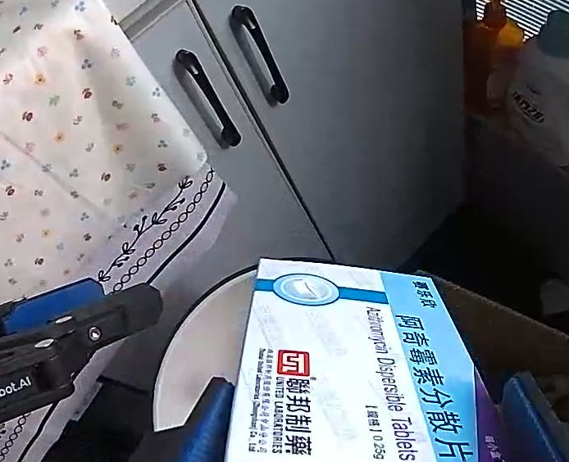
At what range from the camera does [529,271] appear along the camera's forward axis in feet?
3.239

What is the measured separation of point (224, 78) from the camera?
17.26 inches

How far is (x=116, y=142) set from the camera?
36.4 centimetres

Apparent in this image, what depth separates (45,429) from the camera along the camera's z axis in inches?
19.00

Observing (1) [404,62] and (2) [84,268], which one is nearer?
(2) [84,268]

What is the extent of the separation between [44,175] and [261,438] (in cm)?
30.9

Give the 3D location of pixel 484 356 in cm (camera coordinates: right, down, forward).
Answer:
(30.9, 19.7, 72.5)

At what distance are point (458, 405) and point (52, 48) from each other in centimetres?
31.6

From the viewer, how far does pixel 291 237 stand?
67.3 centimetres

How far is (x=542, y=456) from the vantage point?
7.9cm

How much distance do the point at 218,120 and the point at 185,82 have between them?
0.060 meters

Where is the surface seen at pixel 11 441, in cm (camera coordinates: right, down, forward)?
(-30.3, 21.7, 45.2)

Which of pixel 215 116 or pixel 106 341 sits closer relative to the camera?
pixel 106 341

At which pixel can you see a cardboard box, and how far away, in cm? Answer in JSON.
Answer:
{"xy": [533, 337], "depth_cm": 59.3}

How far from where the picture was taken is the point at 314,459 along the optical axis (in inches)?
3.69

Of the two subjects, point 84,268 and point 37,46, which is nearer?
point 37,46

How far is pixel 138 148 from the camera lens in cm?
37.2

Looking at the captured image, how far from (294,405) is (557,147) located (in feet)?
2.384
